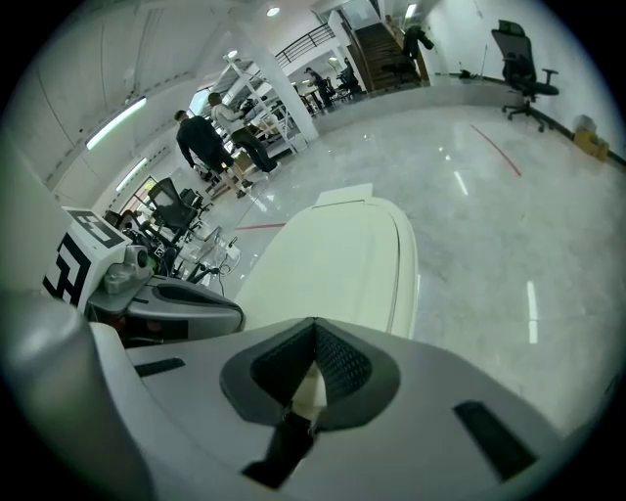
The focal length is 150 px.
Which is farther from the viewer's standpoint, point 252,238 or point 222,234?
point 222,234

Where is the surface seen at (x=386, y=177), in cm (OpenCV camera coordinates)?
(44.1, -43.1, 80.3)

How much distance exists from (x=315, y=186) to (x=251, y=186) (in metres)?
1.737

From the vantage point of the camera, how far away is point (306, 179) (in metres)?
1.337

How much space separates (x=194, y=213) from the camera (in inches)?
59.30

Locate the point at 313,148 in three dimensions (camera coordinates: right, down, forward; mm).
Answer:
(-22, -1479, 1948)

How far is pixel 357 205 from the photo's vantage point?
0.195m

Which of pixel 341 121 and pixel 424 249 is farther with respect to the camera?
pixel 341 121

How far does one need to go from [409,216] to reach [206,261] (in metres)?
1.863

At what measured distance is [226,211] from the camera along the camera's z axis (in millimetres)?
2270

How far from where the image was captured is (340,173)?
1086 millimetres

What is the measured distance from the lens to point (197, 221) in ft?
11.024

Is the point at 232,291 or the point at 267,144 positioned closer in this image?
the point at 232,291

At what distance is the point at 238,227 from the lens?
150.9 cm

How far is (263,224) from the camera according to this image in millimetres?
1221

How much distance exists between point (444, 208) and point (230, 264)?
1432 millimetres

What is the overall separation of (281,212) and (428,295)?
1.111 meters
